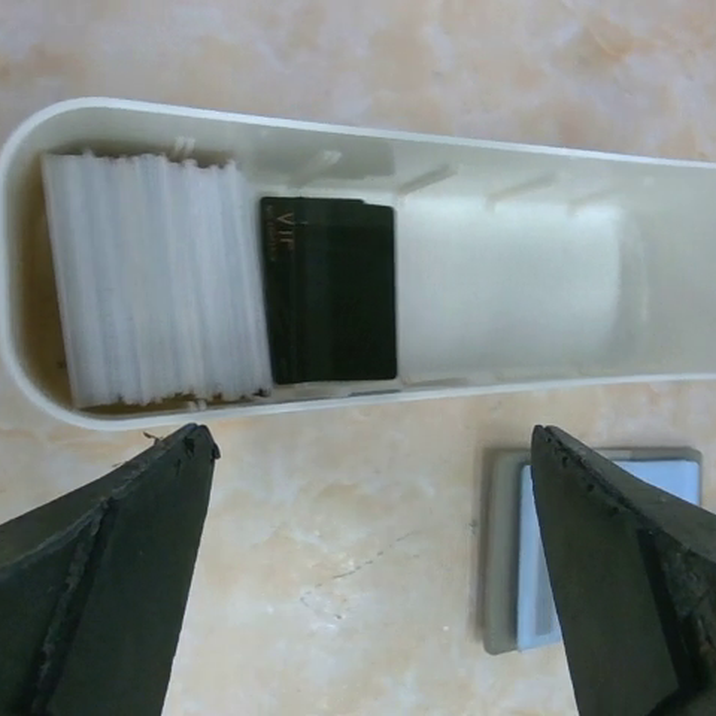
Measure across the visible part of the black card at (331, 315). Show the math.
Real size ≈ 8.5 cm
Endpoints: (326, 199), (334, 379)
Apparent size = √((334 - 326)² + (379 - 199)²) = 180 px
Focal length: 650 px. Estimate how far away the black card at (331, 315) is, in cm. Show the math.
Depth = focal length · real size / apparent size = 650 · 8.5 / 180 = 30.7 cm
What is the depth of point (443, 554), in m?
0.33
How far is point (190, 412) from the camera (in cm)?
22.0
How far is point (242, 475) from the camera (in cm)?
29.2
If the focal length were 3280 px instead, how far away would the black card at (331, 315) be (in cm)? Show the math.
Depth = focal length · real size / apparent size = 3280 · 8.5 / 180 = 154.9 cm
